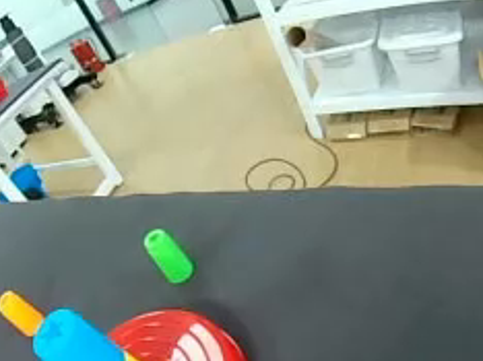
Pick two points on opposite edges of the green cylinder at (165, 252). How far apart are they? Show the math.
True size ≈ 5.8 cm
Edge pixels: (149, 231), (186, 279)
Size in the image = √((186 − 149)² + (279 − 231)²) = 61 px
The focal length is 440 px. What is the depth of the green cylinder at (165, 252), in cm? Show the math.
Distance = focal length × true size / size in the image = 440 × 5.8 / 61 = 41.8 cm
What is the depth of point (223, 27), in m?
3.54
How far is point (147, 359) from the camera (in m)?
0.34
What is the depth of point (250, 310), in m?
0.37
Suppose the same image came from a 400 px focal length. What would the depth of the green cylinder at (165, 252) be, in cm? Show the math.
Distance = focal length × true size / size in the image = 400 × 5.8 / 61 = 38.0 cm
